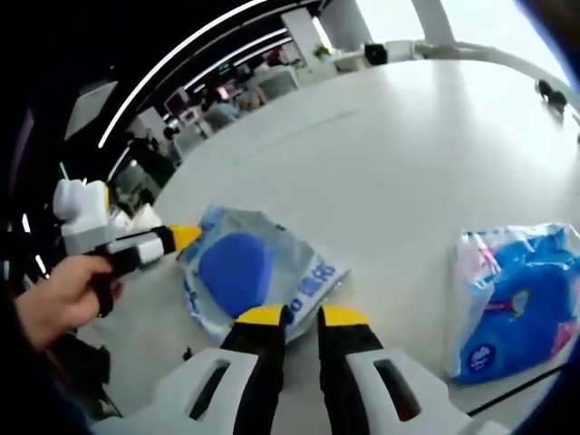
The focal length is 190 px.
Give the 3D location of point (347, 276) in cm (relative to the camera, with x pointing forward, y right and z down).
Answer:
(13.4, 3.6, 4.1)

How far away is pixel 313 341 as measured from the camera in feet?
0.37

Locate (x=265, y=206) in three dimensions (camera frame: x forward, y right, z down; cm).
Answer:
(23.5, -4.2, -1.8)

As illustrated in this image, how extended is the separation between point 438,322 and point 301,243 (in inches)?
4.80

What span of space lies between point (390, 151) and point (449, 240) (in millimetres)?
135

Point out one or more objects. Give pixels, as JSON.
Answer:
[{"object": "blue tissue pack", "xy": [512, 303]}]

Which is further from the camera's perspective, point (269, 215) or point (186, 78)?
point (186, 78)

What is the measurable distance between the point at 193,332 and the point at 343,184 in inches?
8.94

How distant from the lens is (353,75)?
0.62 m

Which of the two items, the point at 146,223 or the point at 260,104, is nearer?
the point at 146,223

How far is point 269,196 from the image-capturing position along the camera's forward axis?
24.5 centimetres

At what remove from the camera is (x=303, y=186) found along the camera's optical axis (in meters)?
0.23

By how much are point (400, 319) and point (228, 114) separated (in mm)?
2286

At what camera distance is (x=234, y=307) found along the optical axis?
141mm

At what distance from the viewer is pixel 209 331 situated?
0.15 m

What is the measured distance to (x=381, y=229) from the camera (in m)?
0.15

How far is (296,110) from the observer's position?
1.600 feet

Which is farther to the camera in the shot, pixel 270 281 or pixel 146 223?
pixel 146 223
